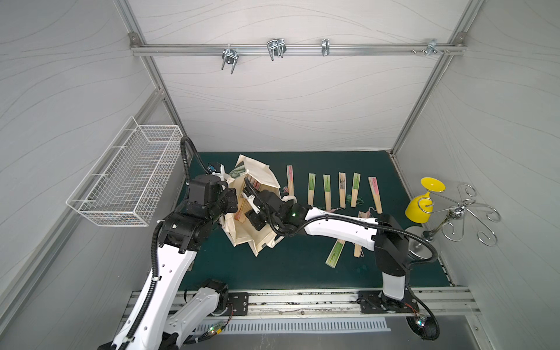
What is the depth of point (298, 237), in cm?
59.0
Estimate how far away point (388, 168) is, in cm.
118.9
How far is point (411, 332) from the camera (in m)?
0.71
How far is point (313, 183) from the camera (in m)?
1.09
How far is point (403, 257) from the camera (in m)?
0.49
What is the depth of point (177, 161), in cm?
76.5
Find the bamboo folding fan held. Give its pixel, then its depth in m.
(311, 177), 1.124 m
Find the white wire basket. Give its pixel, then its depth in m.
(152, 153), 0.792 m
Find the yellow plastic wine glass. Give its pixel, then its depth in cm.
(418, 209), 68.7 cm
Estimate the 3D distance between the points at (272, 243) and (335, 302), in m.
0.32
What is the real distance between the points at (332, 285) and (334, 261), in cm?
8.6
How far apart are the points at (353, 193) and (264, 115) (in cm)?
58.9
